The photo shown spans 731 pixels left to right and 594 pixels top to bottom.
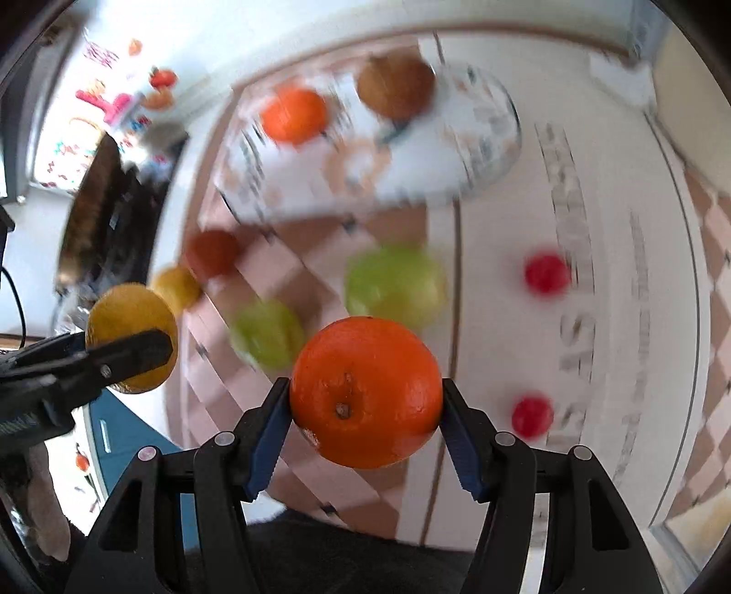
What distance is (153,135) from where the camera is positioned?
1.317 feet

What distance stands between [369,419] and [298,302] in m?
0.157

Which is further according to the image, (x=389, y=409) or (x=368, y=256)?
(x=368, y=256)

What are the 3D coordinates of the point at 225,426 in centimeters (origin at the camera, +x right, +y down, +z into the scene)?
(-14.4, 12.1, 25.0)

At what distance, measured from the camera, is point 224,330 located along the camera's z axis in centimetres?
26.0

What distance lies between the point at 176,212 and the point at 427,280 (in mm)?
383

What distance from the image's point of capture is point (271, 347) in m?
0.187

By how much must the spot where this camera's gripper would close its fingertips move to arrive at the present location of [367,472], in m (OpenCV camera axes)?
(0.002, 0.088, 0.063)

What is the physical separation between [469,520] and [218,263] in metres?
0.300

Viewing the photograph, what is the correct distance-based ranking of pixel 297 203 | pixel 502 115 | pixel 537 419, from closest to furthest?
pixel 537 419, pixel 502 115, pixel 297 203

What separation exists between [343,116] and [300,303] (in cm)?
18.6

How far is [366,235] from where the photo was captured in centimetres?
21.3

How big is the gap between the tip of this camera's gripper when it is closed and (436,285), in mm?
67

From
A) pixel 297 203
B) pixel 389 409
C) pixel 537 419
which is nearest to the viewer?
pixel 389 409

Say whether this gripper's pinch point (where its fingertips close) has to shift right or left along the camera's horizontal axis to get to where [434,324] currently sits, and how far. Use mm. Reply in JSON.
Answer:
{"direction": "right", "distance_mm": 47}

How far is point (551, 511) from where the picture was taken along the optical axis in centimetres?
5.2

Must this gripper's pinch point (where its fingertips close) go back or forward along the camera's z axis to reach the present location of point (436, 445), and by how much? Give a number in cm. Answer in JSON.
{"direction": "forward", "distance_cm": 4.8}

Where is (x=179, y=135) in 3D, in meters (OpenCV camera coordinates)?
(-0.363, -0.344, 0.388)

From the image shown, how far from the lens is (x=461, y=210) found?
0.188 m

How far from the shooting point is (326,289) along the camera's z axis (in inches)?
8.69

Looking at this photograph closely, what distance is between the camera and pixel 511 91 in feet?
0.578

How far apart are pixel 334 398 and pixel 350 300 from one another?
0.079 m

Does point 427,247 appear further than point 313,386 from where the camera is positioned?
Yes

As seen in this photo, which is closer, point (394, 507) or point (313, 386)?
point (313, 386)

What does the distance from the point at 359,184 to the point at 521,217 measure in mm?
127

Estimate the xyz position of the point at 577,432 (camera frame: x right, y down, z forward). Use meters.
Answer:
(0.148, 0.084, 0.140)

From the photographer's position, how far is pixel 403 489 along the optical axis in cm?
18.1
